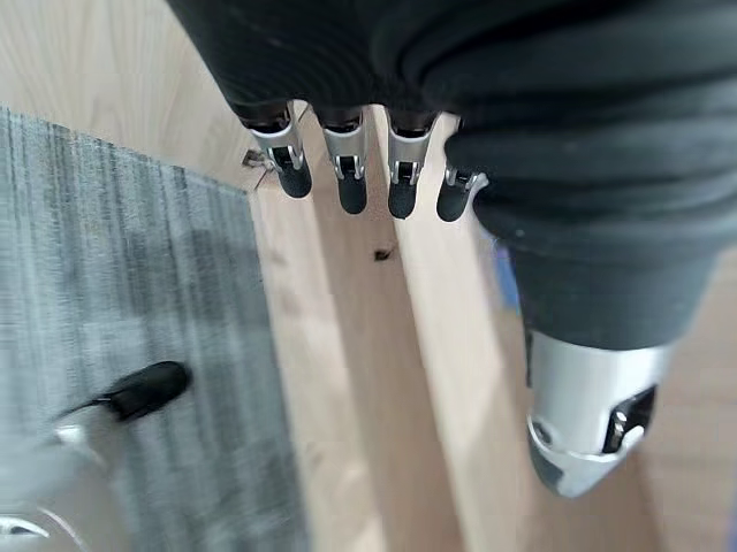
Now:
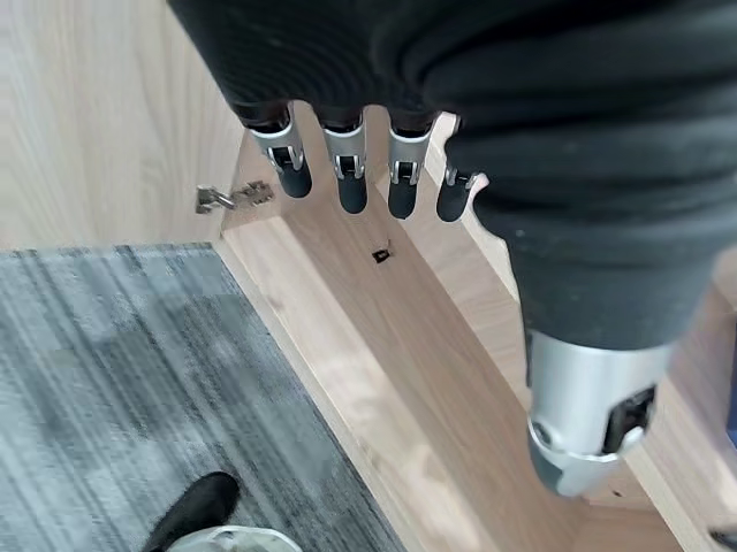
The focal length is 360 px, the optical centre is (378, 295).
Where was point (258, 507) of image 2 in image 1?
[197, 404]
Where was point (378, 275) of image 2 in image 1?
[371, 271]
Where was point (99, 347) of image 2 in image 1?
[129, 235]
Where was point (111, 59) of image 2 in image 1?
hidden
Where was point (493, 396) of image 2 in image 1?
[421, 406]
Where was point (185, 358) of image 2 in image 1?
[190, 270]
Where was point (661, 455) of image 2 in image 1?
[462, 448]
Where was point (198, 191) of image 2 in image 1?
[248, 150]
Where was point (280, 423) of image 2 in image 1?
[240, 351]
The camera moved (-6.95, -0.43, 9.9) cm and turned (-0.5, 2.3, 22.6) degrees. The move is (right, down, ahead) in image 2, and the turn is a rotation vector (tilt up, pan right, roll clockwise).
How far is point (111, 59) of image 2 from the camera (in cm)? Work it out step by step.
Match in image 1: hidden, so can't triangulate
Estimated depth: about 26.8 cm
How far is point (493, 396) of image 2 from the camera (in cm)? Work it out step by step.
Match in image 1: (421, 406)
Lens distortion: small
Without the rotation = (421, 406) rotated by (0.5, -2.3, -22.6) degrees = (445, 380)
Shift in x = 445 - 493 = -48 px
Pixels from centre = 445 - 378 = 67 px
Depth = (focal length * move right - pixels from centre * move ahead) / shift = (360 * (-6.95) - 67 * 9.9) / (-48) = (-2502 - 663.3) / (-48) = -3165.3 / (-48) = 65.9 cm
